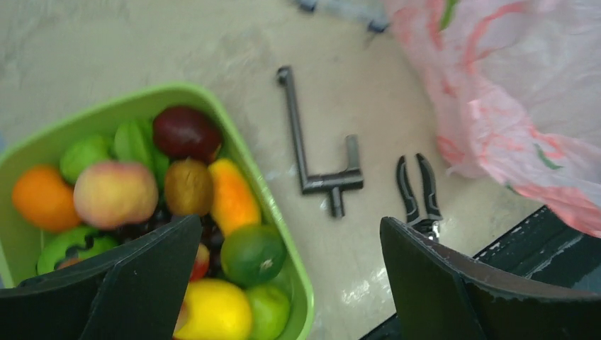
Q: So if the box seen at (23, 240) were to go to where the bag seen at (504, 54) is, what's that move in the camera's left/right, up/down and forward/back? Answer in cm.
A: right 57.8 cm, up 23.2 cm, forward 6.6 cm
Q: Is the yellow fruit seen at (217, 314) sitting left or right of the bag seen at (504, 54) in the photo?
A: left
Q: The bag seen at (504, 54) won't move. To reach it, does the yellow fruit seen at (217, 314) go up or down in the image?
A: up
